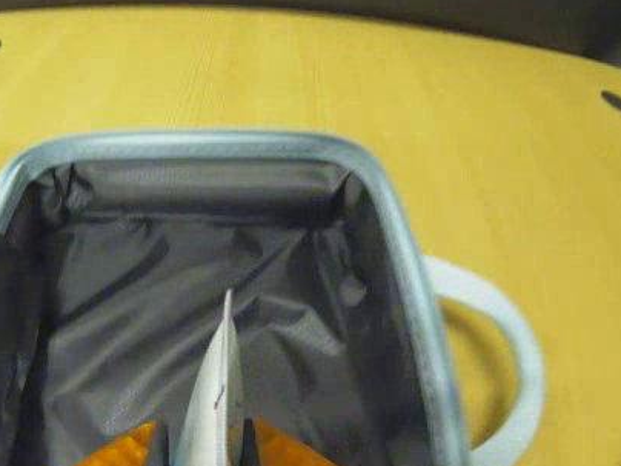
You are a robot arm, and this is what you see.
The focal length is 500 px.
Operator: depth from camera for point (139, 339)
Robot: approximately 24.4 centimetres
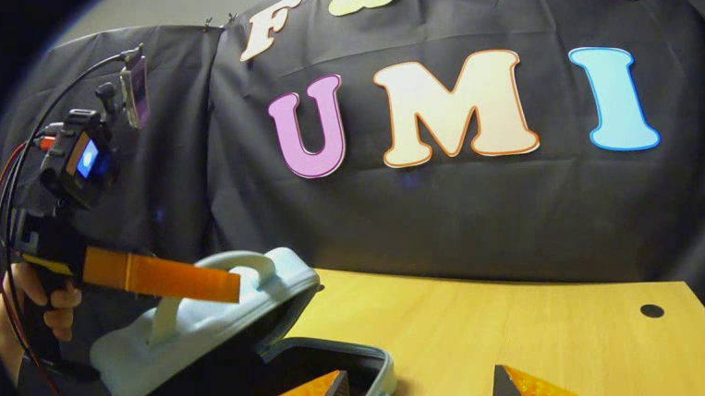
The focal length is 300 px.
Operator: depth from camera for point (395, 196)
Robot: approximately 73.9 centimetres
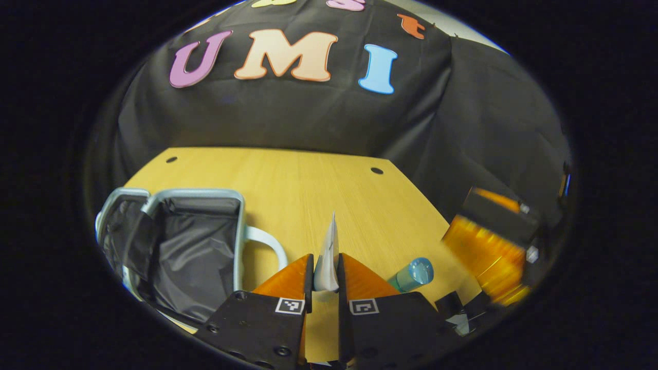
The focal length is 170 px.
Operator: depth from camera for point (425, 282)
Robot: approximately 12.8 centimetres
